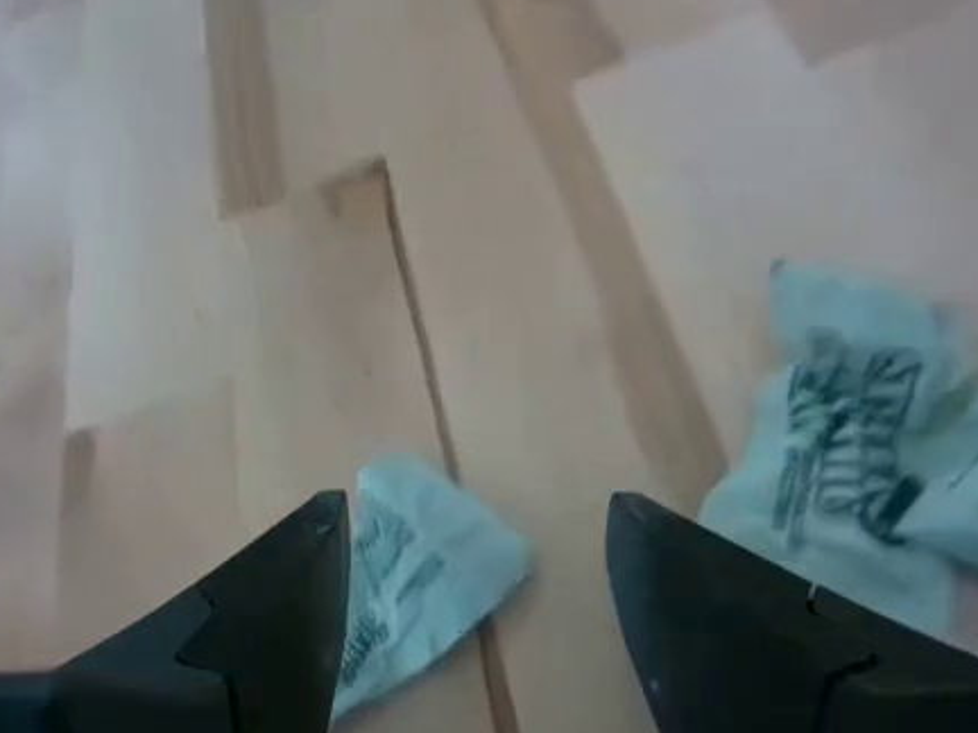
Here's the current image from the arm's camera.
Input: how much do i slide the jaws over and up or down so they're lined up on the sachet located at (453, 559)
Output: Left: 4 millimetres, down: 9 millimetres
